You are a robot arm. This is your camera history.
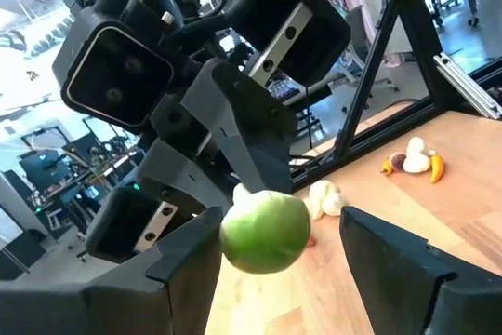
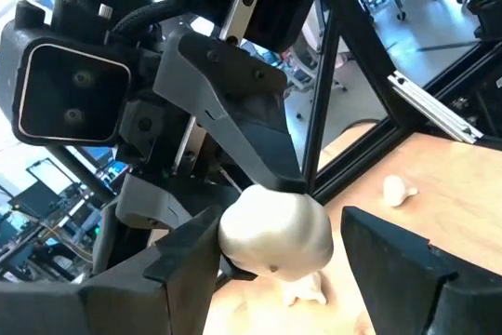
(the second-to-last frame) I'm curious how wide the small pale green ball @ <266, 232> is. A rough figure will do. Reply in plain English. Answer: 28 mm wide.
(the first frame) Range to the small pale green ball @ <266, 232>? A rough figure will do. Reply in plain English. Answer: I'd estimate 90 mm.
